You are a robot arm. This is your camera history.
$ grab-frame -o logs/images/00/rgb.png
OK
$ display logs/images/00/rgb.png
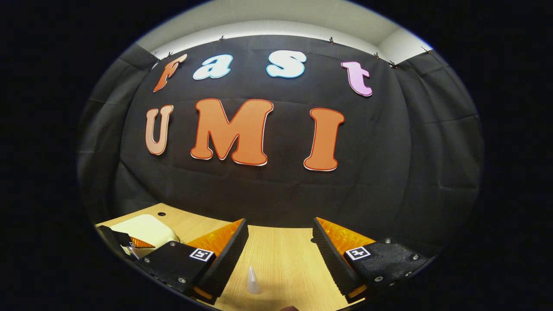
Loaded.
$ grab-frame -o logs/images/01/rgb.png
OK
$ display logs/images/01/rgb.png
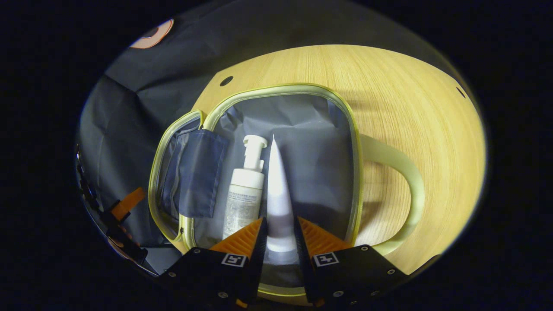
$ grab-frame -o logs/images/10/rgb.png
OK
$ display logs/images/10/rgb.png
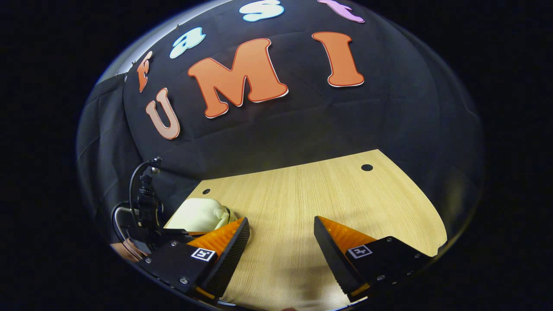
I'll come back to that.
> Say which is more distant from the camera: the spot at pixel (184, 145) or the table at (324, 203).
The spot at pixel (184, 145).
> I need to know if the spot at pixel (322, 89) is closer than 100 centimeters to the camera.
Yes.
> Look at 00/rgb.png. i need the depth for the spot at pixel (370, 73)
52.0 centimeters.
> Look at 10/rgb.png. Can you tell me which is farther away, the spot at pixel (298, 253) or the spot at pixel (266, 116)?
The spot at pixel (266, 116).
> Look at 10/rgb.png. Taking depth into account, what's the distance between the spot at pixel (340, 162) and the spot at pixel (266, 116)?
41.7 centimeters.
